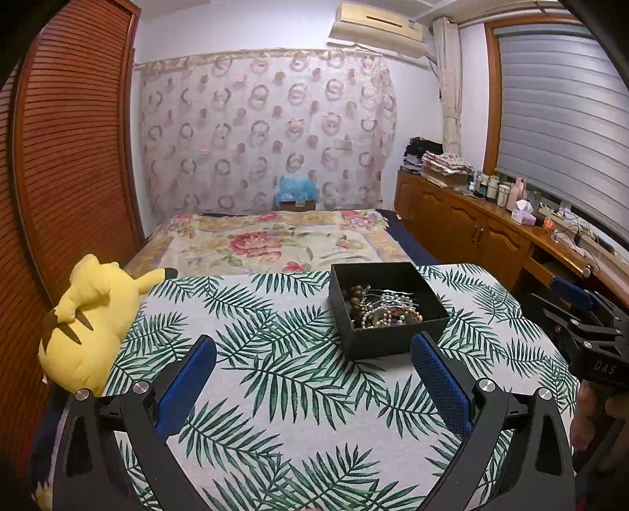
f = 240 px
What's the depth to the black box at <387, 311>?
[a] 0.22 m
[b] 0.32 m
[b]
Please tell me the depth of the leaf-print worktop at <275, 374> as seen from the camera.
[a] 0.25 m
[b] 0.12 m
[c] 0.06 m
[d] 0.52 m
[a]
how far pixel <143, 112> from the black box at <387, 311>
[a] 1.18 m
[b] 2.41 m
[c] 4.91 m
[b]
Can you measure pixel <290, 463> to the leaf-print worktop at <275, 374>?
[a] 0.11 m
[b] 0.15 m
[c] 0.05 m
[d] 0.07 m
[a]
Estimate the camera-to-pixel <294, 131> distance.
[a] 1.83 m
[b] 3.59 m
[a]
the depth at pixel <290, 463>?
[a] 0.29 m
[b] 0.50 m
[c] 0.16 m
[c]
